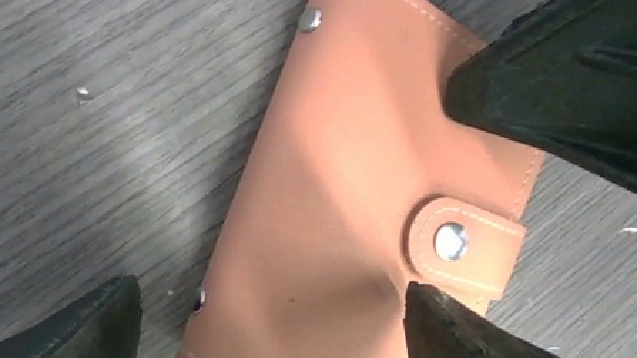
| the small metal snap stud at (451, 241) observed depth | 156 millimetres. |
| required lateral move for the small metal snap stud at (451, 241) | Right. |
